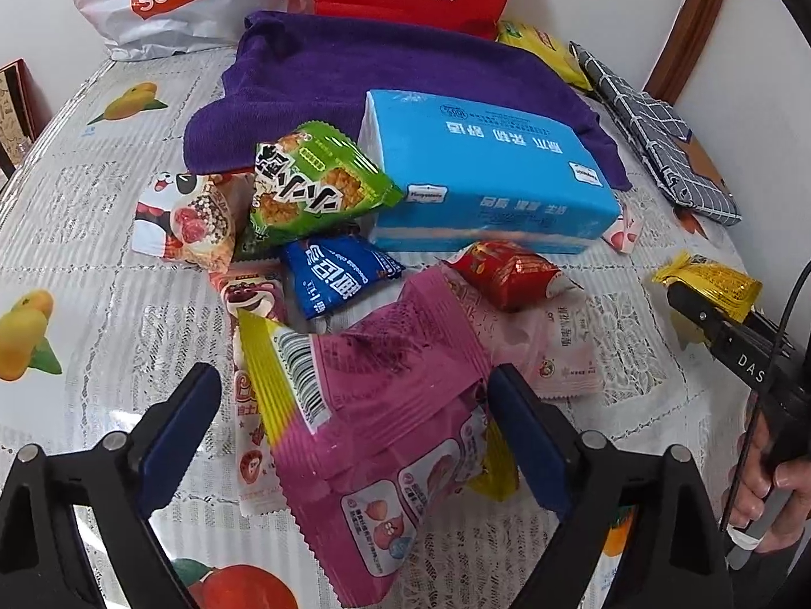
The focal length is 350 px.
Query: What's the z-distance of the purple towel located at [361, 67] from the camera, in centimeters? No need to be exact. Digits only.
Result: 31
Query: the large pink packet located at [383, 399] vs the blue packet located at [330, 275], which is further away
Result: blue packet
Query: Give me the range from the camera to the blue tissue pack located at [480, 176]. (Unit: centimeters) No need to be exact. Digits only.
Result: 16
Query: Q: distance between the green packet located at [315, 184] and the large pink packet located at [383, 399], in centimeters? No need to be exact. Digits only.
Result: 9
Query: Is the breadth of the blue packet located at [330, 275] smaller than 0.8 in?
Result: No.
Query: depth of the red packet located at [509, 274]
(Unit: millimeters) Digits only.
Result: 158
